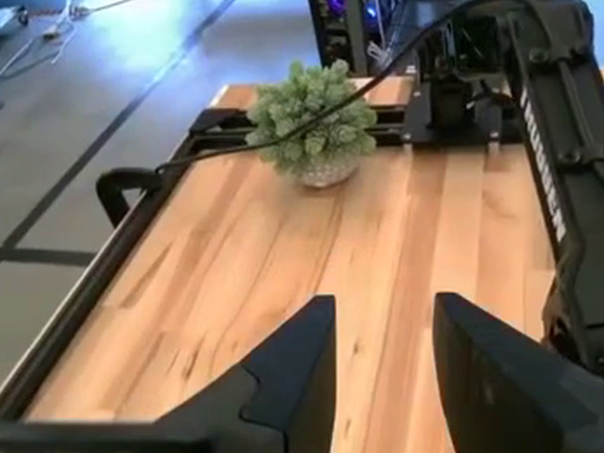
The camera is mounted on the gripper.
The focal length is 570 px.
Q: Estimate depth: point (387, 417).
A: Point (387, 417) sits about 45.5cm away.
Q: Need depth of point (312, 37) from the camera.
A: It's 324.2cm away.
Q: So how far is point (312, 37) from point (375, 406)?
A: I get 304.1cm.
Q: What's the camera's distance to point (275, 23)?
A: I'd estimate 351.6cm.
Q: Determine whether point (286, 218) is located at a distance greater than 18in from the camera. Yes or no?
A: Yes.
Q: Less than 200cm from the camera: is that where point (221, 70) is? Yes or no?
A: No.
